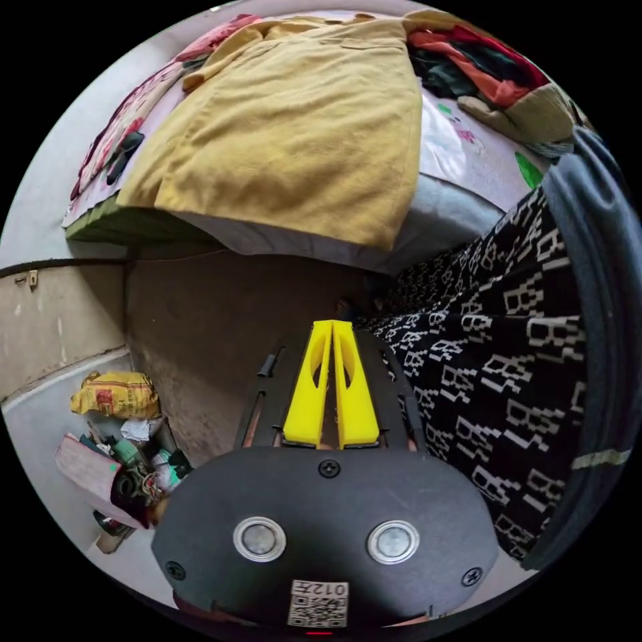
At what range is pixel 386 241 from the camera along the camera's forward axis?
0.706 feet

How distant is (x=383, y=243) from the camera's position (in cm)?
21.8
